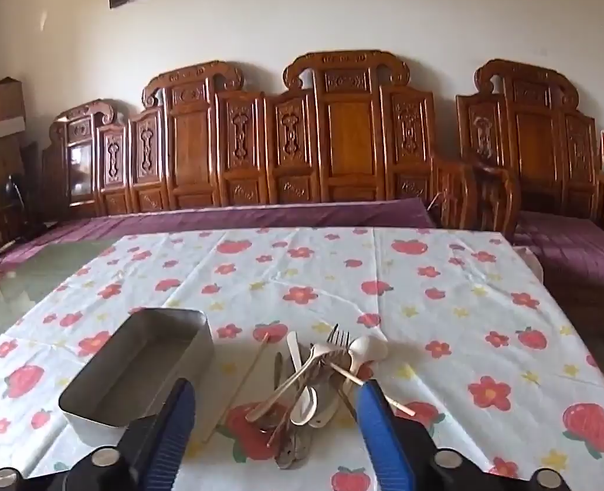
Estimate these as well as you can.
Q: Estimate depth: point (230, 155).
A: 1.54 m
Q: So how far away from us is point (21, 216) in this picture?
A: 1.57 m
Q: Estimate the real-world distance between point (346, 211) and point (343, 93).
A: 0.51 m
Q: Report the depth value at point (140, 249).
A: 0.86 m
